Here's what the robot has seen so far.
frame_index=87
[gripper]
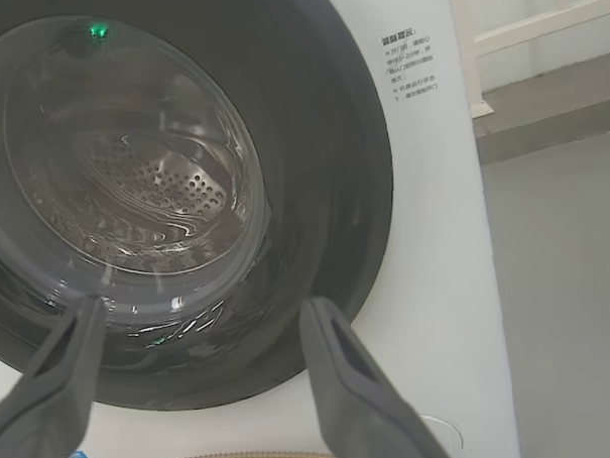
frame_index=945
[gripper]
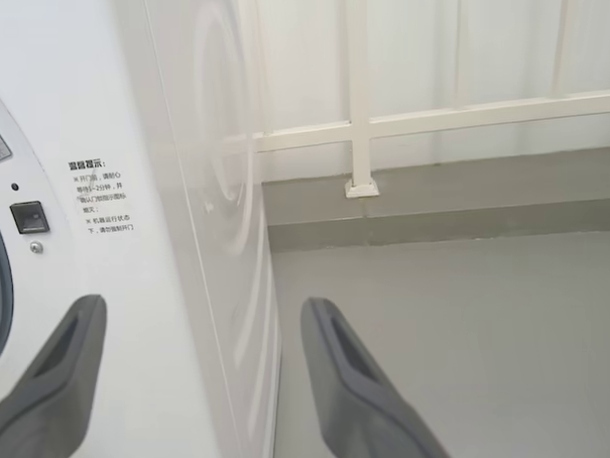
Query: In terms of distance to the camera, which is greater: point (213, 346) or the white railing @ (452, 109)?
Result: The white railing @ (452, 109)
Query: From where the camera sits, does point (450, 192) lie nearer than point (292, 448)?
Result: No
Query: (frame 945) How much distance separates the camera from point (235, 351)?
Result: 42.1 cm
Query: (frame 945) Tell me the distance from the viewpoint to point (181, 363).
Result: 31.0 cm
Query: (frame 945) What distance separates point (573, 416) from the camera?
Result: 68.3 cm
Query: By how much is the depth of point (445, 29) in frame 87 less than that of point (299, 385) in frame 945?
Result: 39.0 cm
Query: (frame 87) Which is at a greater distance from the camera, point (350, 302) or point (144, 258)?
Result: Point (144, 258)
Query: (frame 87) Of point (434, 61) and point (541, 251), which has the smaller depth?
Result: Point (434, 61)
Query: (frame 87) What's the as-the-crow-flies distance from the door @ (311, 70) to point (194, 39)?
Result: 8.0 cm
